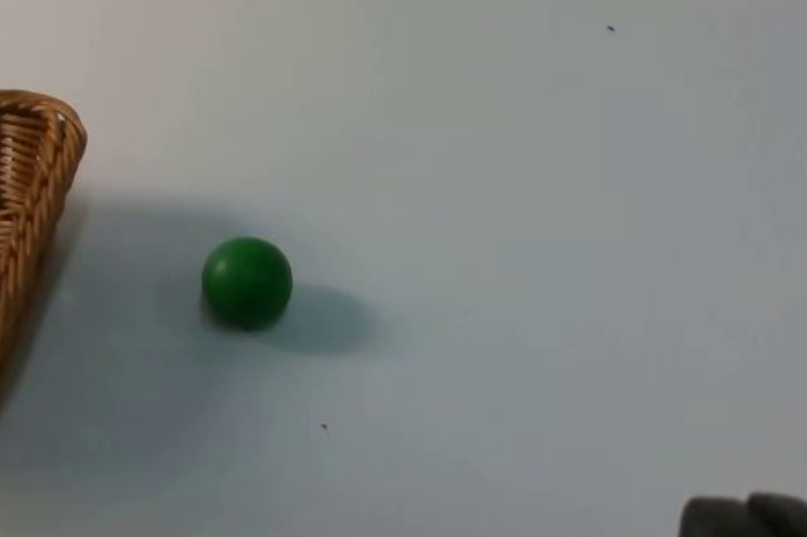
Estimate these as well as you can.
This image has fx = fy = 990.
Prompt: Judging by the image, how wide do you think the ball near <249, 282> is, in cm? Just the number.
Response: 4.3

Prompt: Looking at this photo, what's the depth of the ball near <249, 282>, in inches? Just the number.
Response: 18.3

